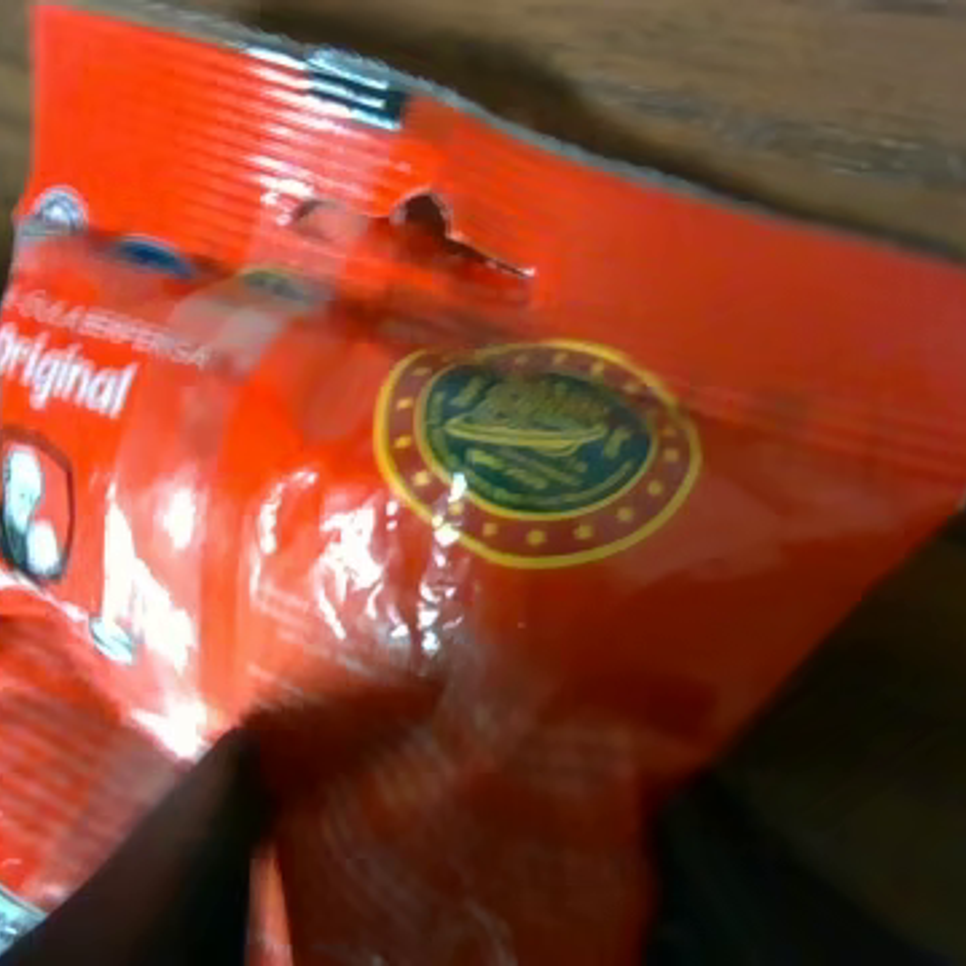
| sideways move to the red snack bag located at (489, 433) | right 0.2 inches |
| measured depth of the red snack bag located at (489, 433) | 3.0 inches |
